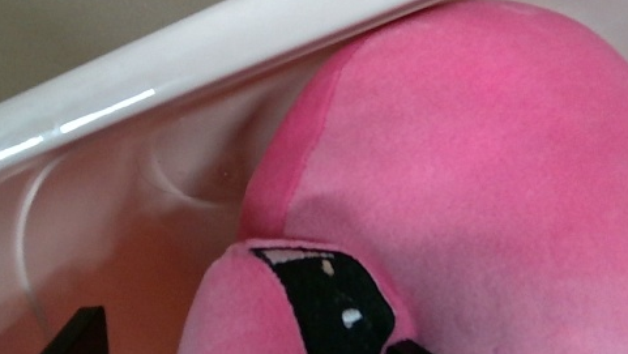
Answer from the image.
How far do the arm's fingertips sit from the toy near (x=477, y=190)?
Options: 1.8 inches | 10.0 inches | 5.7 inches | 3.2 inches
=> 3.2 inches
